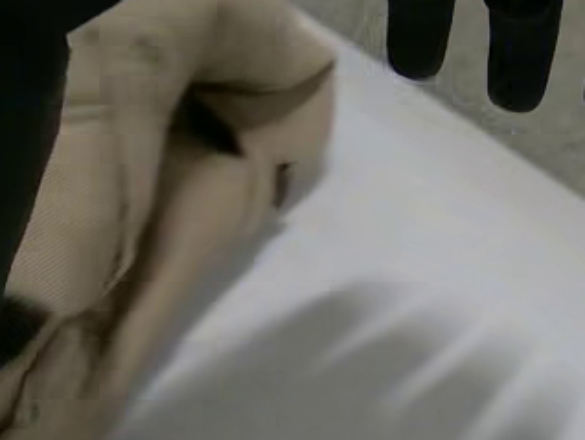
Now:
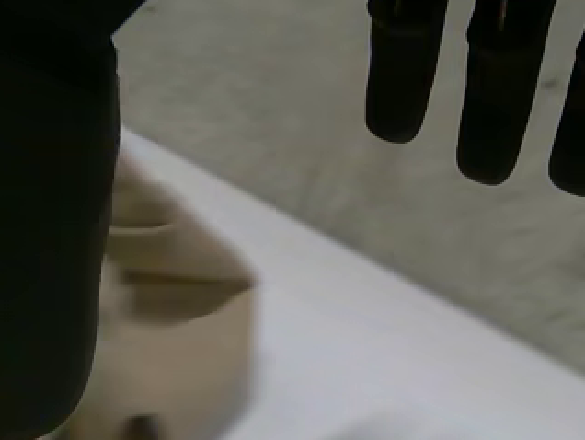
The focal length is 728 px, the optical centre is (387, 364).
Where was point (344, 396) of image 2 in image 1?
[392, 182]
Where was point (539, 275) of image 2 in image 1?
[563, 107]
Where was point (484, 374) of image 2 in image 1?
[505, 187]
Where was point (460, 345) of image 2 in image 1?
[486, 162]
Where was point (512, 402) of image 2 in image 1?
[527, 211]
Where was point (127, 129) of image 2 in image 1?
out of view
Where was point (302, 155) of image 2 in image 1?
out of view
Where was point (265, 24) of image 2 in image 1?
out of view
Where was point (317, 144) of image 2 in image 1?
out of view
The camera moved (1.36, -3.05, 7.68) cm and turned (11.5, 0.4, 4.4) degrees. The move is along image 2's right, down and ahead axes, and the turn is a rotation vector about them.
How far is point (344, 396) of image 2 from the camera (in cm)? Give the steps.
Match in image 1: (392, 182)
Lens distortion: small
With the camera's turn undone = (392, 182) rotated by (-11.5, -0.4, -4.4) degrees = (379, 332)
Shift in y = 332 - 396 = -64 px
Pixels from centre = 332 - 364 = -32 px
Depth = (focal length * move down - pixels from centre * move ahead) / shift = (728 * (-3.05) - (-32) * 7.68) / (-64) = (-2220.4 - (-245.76)) / (-64) = -1974.64 / (-64) = 30.9 cm
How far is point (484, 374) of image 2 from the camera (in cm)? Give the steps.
Match in image 1: (505, 187)
Lens distortion: small
With the camera's turn undone = (505, 187) rotated by (-11.5, -0.4, -4.4) degrees = (488, 328)
Shift in y = 328 - 374 = -46 px
Pixels from centre = 328 - 364 = -36 px
Depth = (focal length * move down - pixels from centre * move ahead) / shift = (728 * (-3.05) - (-36) * 7.68) / (-46) = (-2220.4 - (-276.48)) / (-46) = -1943.92 / (-46) = 42.3 cm
